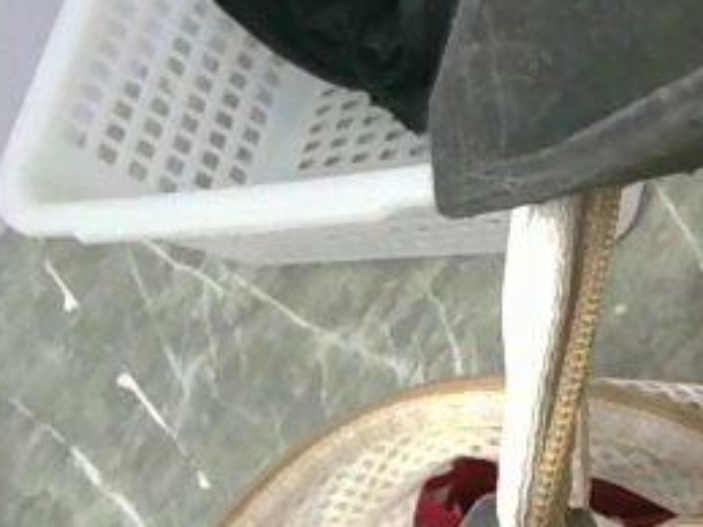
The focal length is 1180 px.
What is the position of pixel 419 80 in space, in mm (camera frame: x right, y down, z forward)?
(30, -74, 489)

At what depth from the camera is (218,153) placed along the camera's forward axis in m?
0.541

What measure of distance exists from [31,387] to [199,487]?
14.3cm

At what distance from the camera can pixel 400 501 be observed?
0.284 meters

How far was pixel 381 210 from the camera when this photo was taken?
352 millimetres

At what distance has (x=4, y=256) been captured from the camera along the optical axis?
67.5 centimetres

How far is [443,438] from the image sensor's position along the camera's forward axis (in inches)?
11.12

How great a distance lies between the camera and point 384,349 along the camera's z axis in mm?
472

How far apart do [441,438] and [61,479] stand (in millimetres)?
318

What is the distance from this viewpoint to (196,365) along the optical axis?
0.537m

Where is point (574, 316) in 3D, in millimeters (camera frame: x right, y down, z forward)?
(23, 5, 119)

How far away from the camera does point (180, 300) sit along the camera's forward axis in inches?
22.29

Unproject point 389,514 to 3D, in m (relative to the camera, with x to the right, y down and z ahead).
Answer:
(0.010, 0.061, 0.283)

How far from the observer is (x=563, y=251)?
0.120 metres
